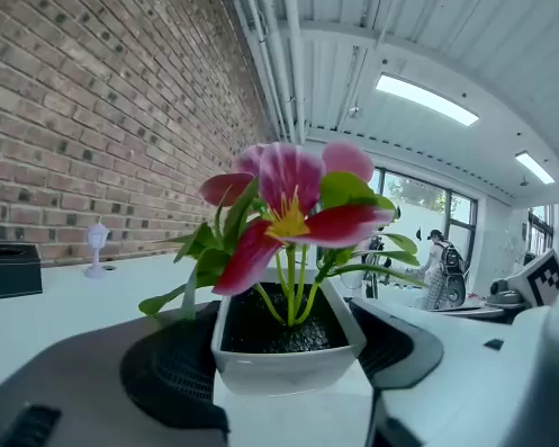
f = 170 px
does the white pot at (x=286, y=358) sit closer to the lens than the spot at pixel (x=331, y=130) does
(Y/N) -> Y.
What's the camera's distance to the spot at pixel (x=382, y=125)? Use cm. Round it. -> 223 cm.
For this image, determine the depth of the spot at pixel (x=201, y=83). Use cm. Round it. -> 82 cm.
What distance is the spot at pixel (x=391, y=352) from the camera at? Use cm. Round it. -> 6 cm.
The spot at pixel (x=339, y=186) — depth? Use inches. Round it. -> 4 in.
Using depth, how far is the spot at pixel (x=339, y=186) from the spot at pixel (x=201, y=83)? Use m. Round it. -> 1.23 m.
